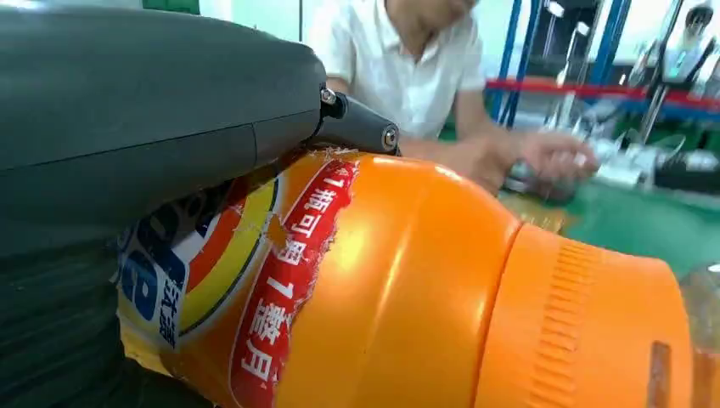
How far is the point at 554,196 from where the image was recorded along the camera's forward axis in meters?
0.508
